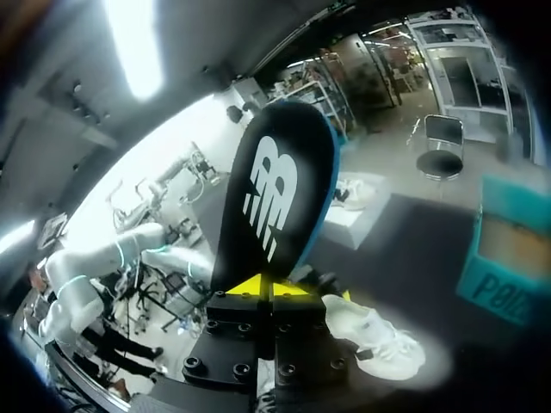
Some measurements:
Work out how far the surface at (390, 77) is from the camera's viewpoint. 308.5 cm.
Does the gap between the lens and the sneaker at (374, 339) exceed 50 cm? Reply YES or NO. NO.
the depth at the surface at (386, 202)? 58.6 cm.
